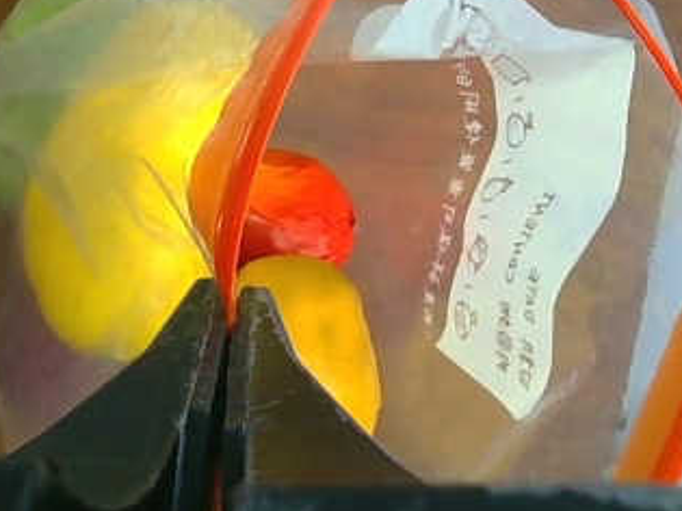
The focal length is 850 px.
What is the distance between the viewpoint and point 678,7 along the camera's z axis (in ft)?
2.069

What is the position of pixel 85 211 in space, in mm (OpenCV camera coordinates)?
(-64, -11, 209)

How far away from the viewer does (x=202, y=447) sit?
8.0 centimetres

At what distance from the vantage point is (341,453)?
79 mm

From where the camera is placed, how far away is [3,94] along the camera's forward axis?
241 millimetres

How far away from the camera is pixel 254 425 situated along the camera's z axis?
0.085 m

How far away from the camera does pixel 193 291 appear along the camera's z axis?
13.5 cm

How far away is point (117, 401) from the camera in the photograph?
0.091 meters

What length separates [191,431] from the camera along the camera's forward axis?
0.085 meters

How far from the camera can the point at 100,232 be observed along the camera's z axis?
20.8cm
